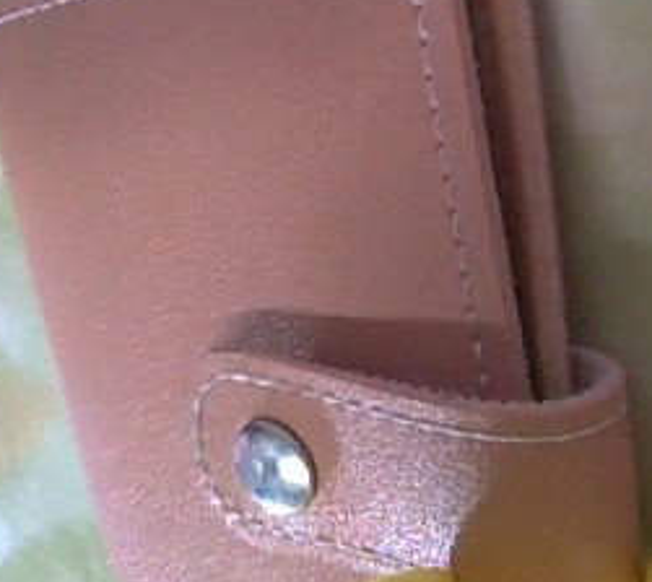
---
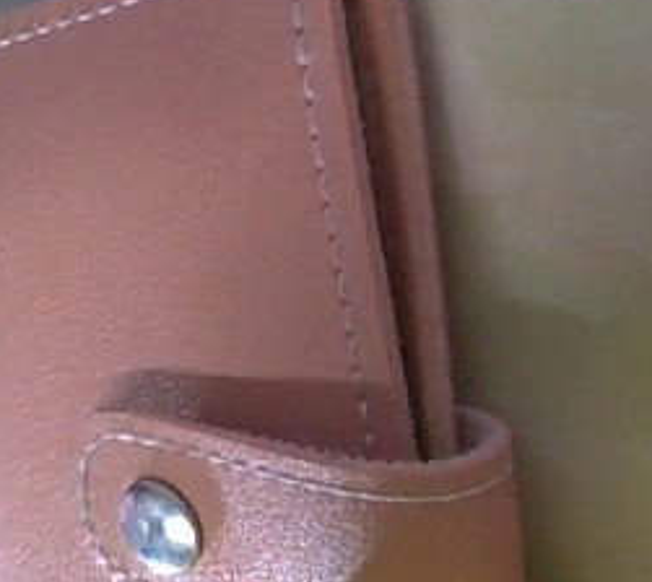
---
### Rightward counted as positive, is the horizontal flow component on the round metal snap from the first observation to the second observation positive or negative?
negative

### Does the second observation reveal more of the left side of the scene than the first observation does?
no

